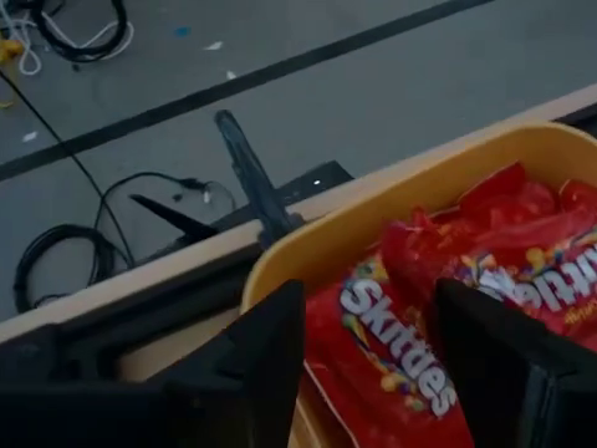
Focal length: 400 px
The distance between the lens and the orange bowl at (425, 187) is 0.159 meters.
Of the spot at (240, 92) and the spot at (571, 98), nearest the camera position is the spot at (571, 98).
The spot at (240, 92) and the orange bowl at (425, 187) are 1.341 meters apart.
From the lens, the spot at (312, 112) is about 1.322 meters away.
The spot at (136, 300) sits 0.189 meters from the camera.
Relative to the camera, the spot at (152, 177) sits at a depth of 1.292 meters.
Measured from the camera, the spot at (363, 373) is 0.142 meters away.
